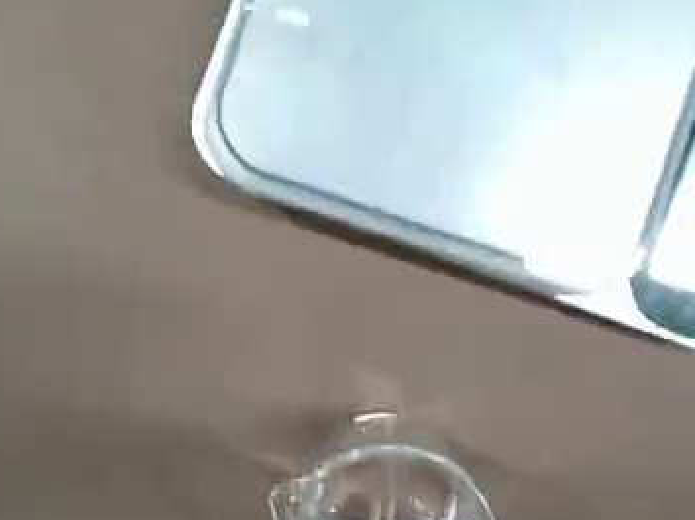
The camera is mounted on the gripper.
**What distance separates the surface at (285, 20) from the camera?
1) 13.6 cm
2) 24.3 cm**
2

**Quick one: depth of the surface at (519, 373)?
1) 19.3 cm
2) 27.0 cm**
2

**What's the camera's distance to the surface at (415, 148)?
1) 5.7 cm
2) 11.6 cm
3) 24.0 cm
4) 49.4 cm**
3

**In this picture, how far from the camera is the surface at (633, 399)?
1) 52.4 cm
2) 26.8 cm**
2

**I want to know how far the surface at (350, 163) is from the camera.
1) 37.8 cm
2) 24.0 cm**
2

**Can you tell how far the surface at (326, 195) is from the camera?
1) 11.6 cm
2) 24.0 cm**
2

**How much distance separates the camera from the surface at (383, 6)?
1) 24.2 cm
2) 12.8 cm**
1

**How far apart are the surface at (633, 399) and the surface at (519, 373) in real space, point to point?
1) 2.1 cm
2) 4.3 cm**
2

